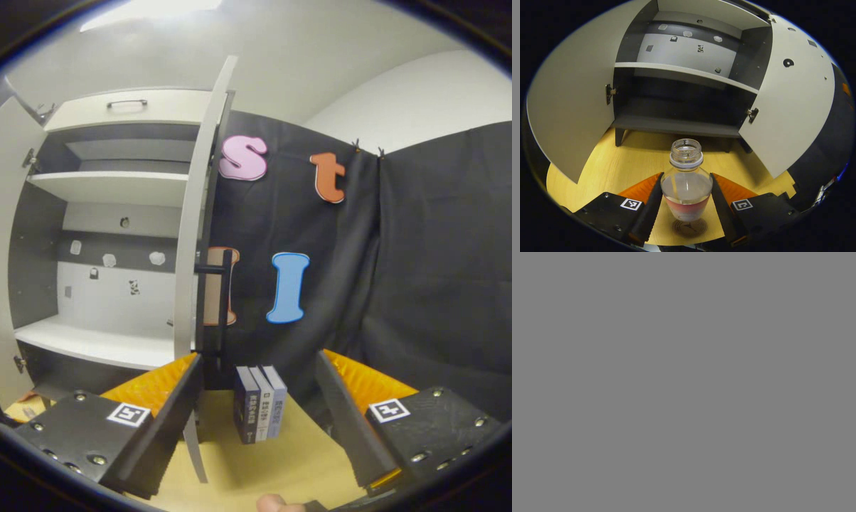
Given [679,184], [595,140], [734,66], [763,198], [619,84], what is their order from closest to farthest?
1. [763,198]
2. [679,184]
3. [595,140]
4. [619,84]
5. [734,66]

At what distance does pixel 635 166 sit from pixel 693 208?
25.7cm

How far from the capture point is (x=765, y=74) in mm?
272

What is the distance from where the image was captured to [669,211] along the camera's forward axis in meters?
0.194

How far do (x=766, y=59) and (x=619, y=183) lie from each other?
0.651 meters

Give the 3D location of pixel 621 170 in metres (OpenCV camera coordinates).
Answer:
(-0.196, 0.147, 0.261)

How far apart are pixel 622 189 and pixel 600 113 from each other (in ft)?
0.735

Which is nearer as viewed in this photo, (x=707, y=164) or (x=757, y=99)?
(x=757, y=99)

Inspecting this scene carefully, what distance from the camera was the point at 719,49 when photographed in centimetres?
43.8

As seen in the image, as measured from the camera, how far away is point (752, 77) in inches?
13.70

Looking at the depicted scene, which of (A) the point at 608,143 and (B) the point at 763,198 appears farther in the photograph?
(A) the point at 608,143

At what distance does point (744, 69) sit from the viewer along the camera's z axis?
399 millimetres

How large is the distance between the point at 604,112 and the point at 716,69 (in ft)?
1.803

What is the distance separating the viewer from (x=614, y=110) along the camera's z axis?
277mm

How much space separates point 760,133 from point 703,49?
506mm

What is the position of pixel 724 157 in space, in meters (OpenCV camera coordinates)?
(0.143, 0.141, 0.409)

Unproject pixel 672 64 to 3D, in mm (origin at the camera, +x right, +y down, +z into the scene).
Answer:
(-76, -345, 470)

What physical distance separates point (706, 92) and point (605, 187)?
0.612 metres

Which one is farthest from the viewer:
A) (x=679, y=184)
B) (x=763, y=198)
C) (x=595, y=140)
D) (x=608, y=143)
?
(x=608, y=143)

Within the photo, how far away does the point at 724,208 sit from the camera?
65mm

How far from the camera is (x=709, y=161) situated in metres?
0.376

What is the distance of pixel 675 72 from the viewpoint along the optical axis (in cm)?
47.2
